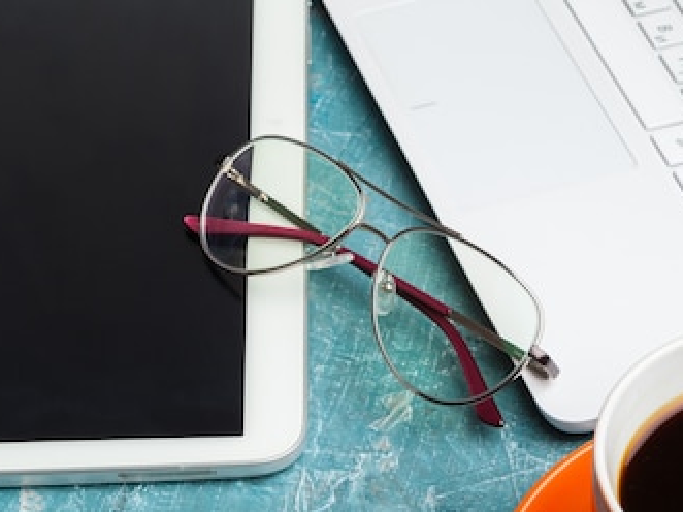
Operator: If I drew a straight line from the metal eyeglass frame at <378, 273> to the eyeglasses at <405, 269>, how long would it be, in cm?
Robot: 1.1 cm.
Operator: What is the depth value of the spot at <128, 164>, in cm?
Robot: 70.3 cm.
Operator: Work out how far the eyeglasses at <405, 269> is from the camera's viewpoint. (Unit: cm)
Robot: 68.8 cm.
